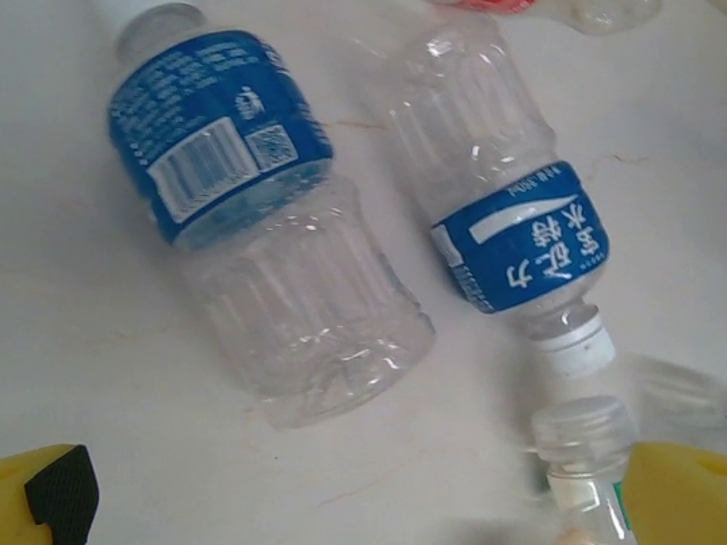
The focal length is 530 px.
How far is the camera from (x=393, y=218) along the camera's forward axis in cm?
24.9

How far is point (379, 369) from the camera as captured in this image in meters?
0.159

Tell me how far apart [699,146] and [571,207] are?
0.283m

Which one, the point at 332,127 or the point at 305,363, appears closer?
the point at 305,363

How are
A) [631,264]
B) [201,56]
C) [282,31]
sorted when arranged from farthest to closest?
[631,264], [282,31], [201,56]

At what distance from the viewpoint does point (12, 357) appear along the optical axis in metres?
0.160

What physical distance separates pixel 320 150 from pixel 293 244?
0.106 feet

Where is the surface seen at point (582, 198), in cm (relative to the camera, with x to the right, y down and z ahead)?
(9.1, -3.1, 22.4)

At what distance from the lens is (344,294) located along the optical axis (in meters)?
0.157

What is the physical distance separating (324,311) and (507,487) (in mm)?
145

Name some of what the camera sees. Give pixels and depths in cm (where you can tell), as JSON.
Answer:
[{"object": "white-capped blue-label bottle", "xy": [252, 219], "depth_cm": 15.8}, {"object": "clear bottle", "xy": [578, 437]}]

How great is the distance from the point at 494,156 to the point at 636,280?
173 mm

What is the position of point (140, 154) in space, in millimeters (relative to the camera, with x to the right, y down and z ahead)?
(-66, -35, 154)

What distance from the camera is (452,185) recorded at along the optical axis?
223mm

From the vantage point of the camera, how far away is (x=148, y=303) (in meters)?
0.184

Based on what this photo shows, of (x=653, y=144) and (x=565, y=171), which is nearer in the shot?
(x=565, y=171)

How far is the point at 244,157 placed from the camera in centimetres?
15.0

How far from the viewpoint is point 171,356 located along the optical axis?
0.604 feet
